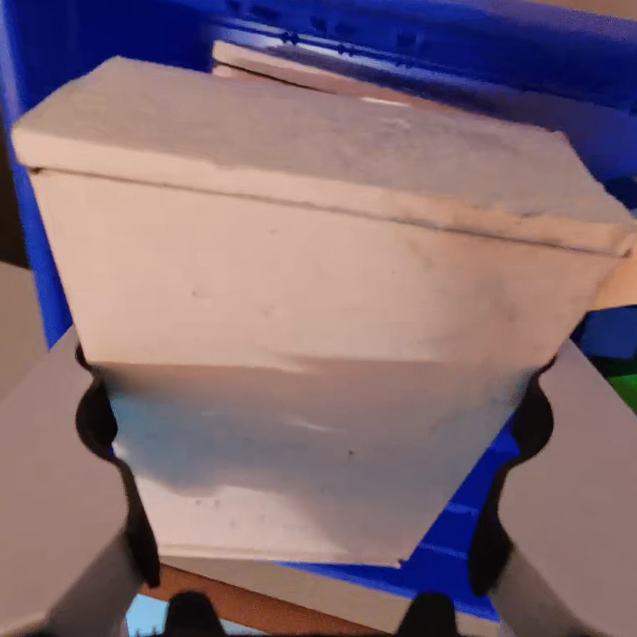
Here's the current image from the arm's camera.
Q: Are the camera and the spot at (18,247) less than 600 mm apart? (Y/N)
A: Y.
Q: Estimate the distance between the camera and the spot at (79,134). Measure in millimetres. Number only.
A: 76
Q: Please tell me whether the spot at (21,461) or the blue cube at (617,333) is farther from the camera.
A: blue cube at (617,333)
